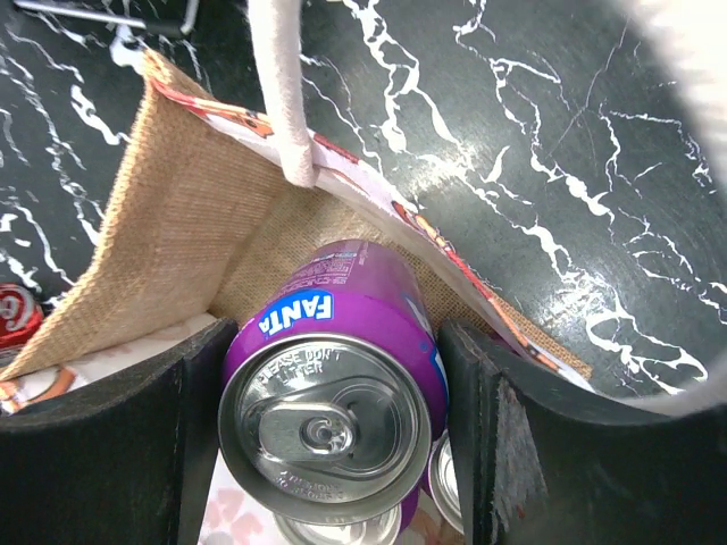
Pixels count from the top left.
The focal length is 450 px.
Which is nearest the camera out of the spot at pixel (x=641, y=358) and the spot at pixel (x=73, y=109)?
Answer:
the spot at pixel (x=641, y=358)
How far from the camera would you say the spot at pixel (x=163, y=460) is? (in centimeters) Roughly is fine.
Answer:
approximately 9 centimetres
distance camera the spot at pixel (x=239, y=266)
(in centimeters) Roughly is fine.
Answer:
approximately 30 centimetres
From where this photo was taken, how far away is the spot at pixel (x=118, y=374)? (in centimeters) Roughly is fine.
Answer:
approximately 9 centimetres
camera to the spot at pixel (x=318, y=194) distance pls
(in centimeters) Roughly is fine.
Answer:
approximately 28 centimetres
How far back from the lens is the spot at pixel (x=581, y=348)? (in centimeters) Roughly is fine.
Answer:
approximately 26 centimetres
Q: distance between the spot at pixel (x=118, y=374) and the spot at pixel (x=73, y=109)? (in centimeters) Roughly is fine.
Answer:
approximately 30 centimetres
